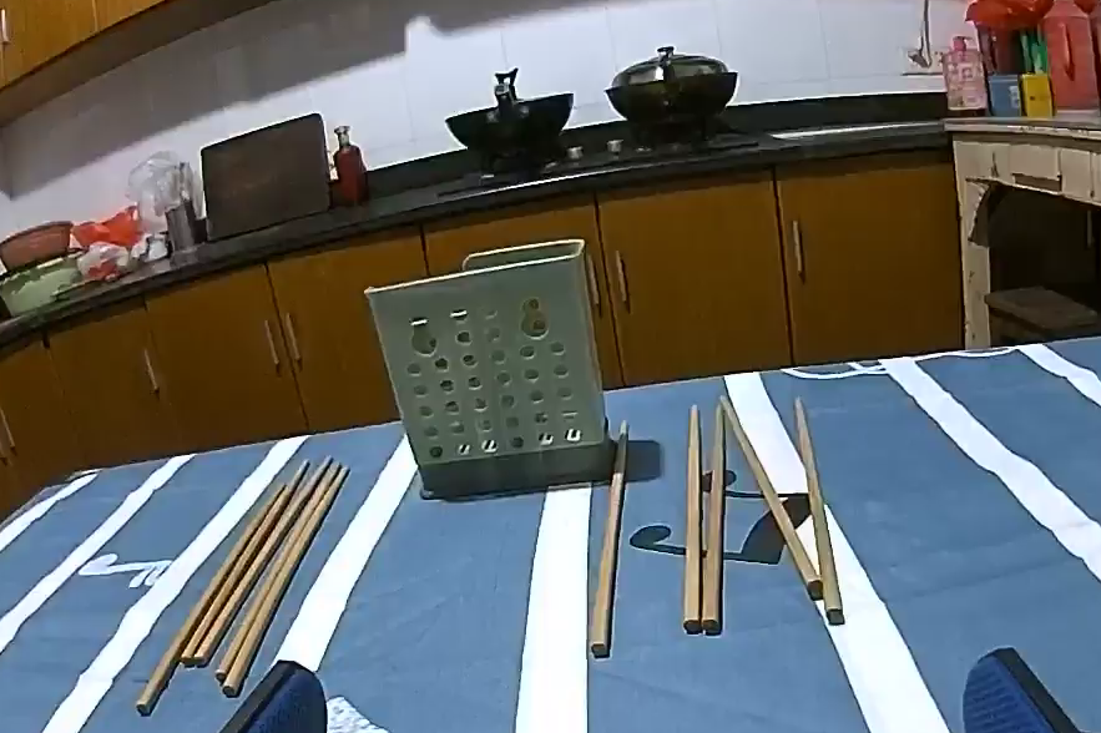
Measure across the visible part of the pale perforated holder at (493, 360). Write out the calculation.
Actual size ≈ 12.9 cm
Opposite edges: (393, 387), (597, 357)
Size in pixels = √((597 − 393)² + (387 − 357)²) = 206 px
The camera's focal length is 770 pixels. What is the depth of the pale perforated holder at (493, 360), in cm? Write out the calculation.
Distance from the camera = focal length × actual size / size in pixels = 770 × 12.9 / 206 = 48.2 cm
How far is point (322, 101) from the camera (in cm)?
191.8
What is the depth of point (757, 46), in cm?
190.7
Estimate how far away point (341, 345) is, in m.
1.62
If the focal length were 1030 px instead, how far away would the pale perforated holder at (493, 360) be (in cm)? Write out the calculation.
Distance from the camera = focal length × actual size / size in pixels = 1030 × 12.9 / 206 = 64.5 cm
